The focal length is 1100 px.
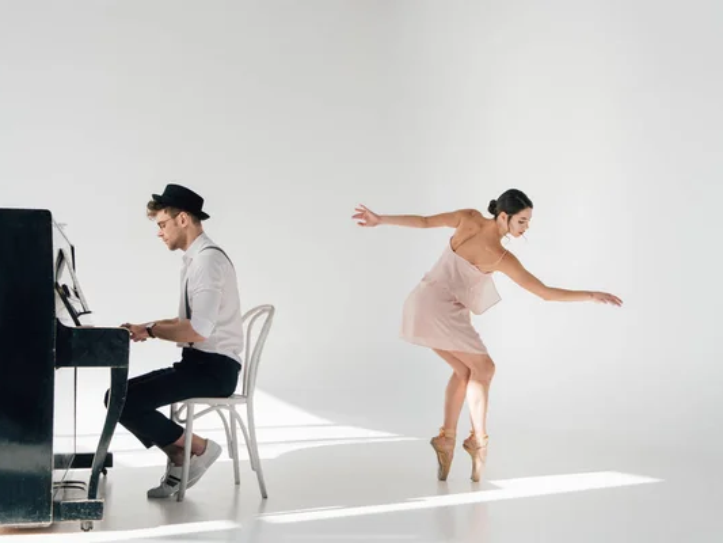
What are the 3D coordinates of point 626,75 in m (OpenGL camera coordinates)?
(1.48, 1.10, -6.18)

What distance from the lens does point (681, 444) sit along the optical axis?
5.49 meters

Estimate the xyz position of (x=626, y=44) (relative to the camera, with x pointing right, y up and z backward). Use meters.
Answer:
(1.49, 1.28, -6.20)

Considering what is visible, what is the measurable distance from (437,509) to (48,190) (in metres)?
4.03

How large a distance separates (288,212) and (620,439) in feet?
9.30

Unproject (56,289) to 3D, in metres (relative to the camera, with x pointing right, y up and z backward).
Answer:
(-0.91, -0.05, -3.26)

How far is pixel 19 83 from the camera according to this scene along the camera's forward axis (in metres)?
6.86

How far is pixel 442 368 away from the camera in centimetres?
744

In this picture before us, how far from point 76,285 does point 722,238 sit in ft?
11.0

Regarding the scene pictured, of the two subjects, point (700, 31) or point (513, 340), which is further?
point (513, 340)

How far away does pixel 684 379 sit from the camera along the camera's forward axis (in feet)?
19.1

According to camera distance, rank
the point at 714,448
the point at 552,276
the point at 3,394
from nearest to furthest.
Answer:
the point at 3,394, the point at 714,448, the point at 552,276

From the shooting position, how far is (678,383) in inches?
230

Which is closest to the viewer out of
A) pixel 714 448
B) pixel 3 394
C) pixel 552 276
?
pixel 3 394

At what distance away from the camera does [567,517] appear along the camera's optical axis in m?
3.73

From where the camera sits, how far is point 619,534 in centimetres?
349

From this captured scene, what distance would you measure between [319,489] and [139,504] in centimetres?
75

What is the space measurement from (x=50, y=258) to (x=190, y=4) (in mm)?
4475

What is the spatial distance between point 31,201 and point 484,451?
3.71 m

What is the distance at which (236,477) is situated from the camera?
426 cm

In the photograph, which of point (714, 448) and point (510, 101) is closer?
point (714, 448)

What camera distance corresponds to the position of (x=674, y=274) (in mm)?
5889
